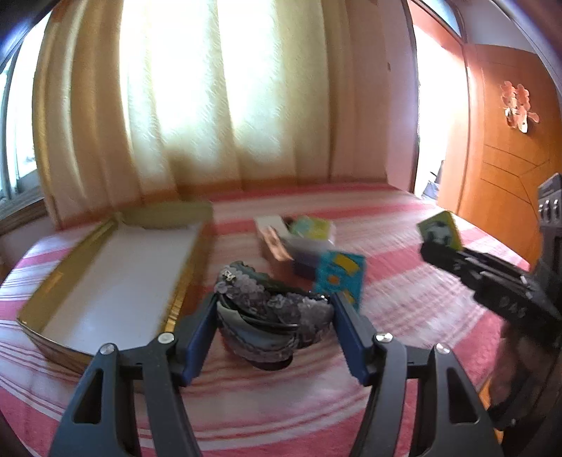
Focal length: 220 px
From the camera, the spot at pixel [229, 142] is more distant than the spot at pixel [107, 315] by 29 centimeters.
The distance from the camera to the spot at pixel [162, 291] comes out to 21 centimeters.
In camera coordinates, the spot at pixel [117, 131] has a depth of 34 centimeters.
Relative to the camera, the spot at pixel [262, 223] sits at a depth of 32 centimeters.
From the camera's viewpoint, the closer of the spot at pixel [290, 237] and the spot at pixel [239, 392] is the spot at pixel [239, 392].
